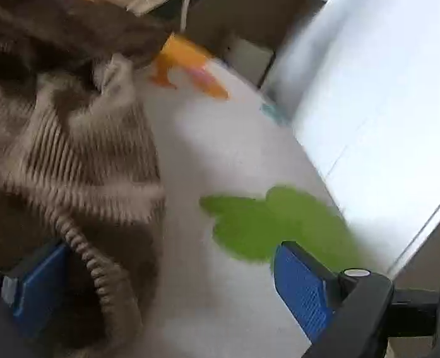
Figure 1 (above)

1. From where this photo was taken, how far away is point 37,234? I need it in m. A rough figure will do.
0.14
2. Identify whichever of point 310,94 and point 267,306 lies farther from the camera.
point 310,94
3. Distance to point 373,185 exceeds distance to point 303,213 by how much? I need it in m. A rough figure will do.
0.52
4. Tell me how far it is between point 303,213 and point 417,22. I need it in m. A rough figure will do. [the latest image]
0.77
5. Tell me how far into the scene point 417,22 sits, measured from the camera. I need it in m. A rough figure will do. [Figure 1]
0.91
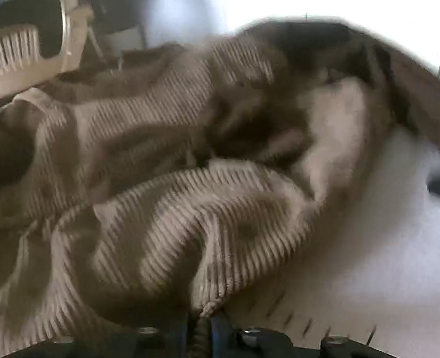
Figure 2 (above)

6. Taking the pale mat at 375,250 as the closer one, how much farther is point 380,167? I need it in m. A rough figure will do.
0.05
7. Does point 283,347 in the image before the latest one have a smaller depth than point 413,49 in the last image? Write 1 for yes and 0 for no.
1
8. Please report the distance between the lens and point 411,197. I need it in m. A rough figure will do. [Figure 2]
0.19
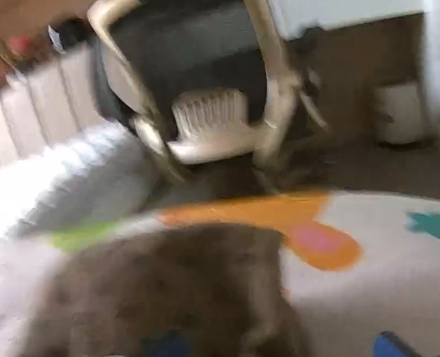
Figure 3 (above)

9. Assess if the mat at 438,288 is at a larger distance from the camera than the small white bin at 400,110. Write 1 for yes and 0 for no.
0
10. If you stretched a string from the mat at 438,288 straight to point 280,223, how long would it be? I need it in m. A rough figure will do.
0.15
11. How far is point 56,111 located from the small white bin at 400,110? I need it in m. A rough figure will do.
1.49
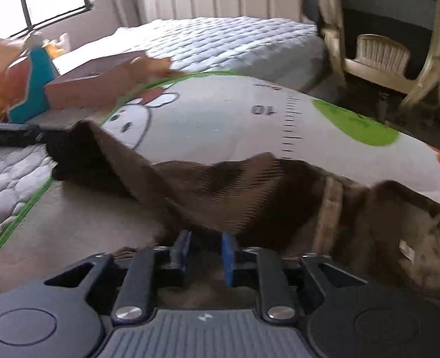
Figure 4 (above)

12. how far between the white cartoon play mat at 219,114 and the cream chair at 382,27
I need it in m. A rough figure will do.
0.79
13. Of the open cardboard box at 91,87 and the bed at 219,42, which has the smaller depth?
open cardboard box
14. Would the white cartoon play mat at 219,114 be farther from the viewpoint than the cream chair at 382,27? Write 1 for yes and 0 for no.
0
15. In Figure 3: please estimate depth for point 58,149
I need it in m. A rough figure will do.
1.55
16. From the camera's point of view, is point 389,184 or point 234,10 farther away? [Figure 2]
point 234,10
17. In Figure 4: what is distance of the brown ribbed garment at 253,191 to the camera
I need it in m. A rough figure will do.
0.21
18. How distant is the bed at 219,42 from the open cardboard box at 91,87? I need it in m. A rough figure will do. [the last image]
0.49
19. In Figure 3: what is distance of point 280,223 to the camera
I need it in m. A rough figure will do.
0.34
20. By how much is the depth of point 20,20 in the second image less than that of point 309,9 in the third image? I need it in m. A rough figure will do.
0.49
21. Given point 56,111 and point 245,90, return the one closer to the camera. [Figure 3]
point 245,90
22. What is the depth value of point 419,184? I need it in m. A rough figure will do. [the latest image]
0.22
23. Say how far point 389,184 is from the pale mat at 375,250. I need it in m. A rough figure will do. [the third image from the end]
0.05
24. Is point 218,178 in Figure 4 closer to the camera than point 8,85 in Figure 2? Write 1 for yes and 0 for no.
1
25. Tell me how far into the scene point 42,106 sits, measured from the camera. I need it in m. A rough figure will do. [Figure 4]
0.52
